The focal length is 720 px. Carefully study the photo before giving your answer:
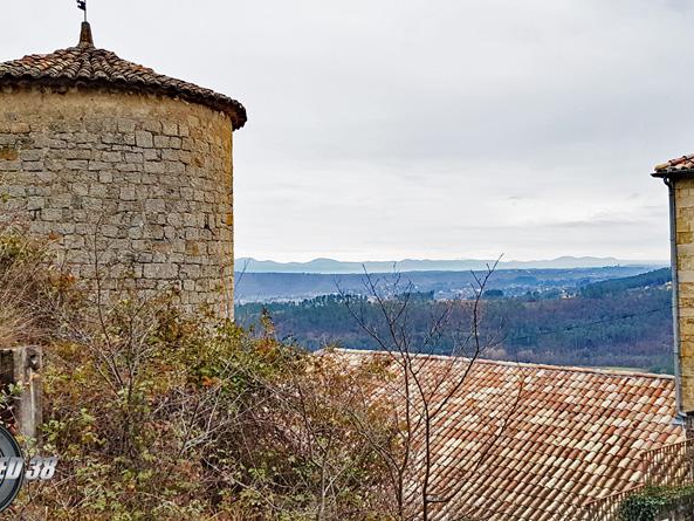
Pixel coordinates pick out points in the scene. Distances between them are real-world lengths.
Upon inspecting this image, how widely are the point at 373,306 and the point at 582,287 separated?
207 ft

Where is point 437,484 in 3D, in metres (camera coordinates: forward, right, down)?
(10.42, 1.32, 3.27)

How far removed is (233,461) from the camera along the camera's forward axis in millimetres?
6862

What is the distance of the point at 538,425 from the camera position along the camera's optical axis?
12219 mm

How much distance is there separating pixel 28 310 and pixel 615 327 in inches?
2139

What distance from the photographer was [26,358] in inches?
221

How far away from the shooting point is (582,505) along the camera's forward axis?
9.73 meters

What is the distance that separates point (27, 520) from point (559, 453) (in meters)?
8.60

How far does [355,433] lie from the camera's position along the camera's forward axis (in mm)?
7315

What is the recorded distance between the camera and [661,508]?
357 inches

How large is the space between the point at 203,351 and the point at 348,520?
8.22 ft

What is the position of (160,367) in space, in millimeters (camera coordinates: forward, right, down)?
(7372, -1880, 1080)

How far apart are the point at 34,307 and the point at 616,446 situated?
8.49 m

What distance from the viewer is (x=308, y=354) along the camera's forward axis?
8428 mm

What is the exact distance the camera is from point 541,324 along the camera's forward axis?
48.6 metres

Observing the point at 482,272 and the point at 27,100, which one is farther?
the point at 27,100

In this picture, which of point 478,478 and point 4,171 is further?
point 478,478

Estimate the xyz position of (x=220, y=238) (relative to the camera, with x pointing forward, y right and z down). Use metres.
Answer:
(9.97, -1.73, -0.31)

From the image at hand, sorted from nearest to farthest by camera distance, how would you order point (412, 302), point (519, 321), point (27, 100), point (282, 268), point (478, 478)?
point (412, 302) → point (27, 100) → point (478, 478) → point (282, 268) → point (519, 321)

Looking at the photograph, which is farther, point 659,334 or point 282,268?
point 659,334

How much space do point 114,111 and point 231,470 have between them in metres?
4.71

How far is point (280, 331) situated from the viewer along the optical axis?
346 inches

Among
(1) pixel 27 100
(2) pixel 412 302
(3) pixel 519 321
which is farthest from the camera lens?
(3) pixel 519 321
